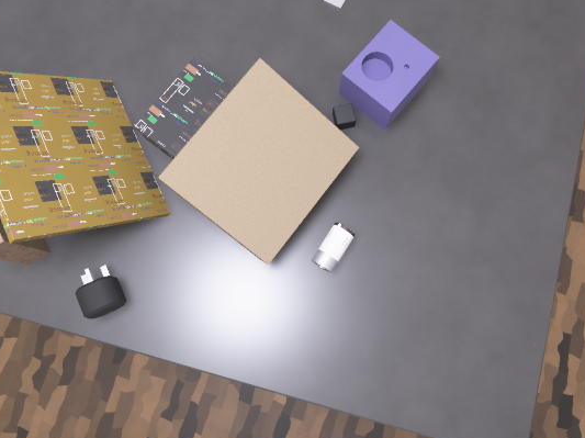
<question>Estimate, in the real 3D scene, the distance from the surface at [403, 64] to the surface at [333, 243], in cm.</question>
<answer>21.0 centimetres</answer>
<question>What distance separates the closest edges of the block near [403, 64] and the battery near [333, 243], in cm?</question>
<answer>12.6 centimetres</answer>
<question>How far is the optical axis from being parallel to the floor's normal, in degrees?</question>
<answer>10°</answer>
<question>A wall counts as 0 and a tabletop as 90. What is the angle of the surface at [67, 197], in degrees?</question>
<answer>38°</answer>
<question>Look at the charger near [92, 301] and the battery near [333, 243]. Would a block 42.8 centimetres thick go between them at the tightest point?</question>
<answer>no</answer>
